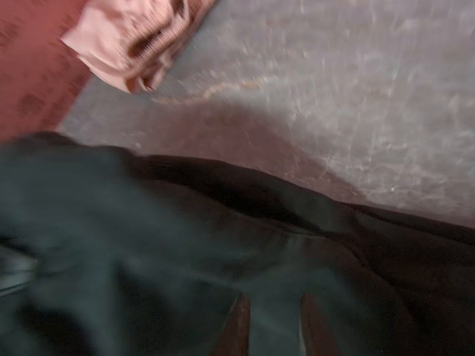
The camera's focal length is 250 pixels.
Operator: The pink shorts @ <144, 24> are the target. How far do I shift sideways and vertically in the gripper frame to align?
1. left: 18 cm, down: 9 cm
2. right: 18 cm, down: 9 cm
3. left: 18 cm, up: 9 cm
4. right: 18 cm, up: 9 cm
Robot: 3.
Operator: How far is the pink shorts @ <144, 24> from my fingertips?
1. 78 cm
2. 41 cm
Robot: 2.
